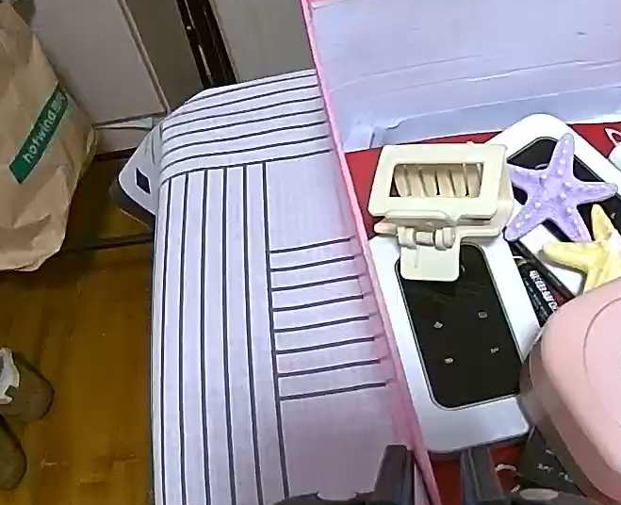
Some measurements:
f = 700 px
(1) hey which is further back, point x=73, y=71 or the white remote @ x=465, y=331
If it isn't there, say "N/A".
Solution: Point x=73, y=71
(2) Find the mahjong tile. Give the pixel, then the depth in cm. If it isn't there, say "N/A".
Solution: N/A
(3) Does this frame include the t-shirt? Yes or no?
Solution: No
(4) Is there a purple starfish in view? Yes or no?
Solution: Yes
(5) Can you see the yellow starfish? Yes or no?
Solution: Yes
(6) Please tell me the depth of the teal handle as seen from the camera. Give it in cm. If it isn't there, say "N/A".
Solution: N/A
